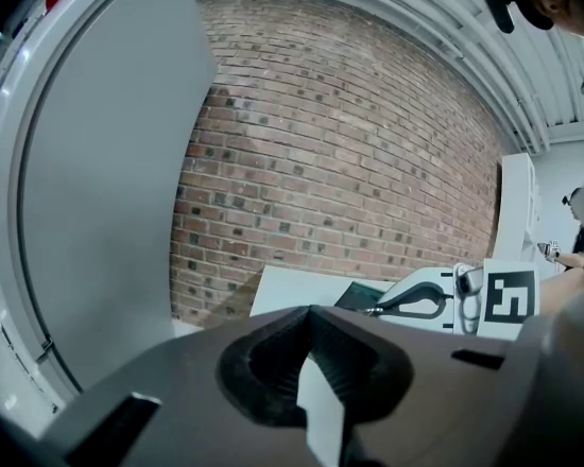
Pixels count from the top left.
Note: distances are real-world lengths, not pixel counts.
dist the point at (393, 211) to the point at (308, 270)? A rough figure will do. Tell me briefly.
Roughly 49 cm.
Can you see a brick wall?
Yes
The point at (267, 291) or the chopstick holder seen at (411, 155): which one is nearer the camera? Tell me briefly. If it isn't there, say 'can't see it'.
can't see it
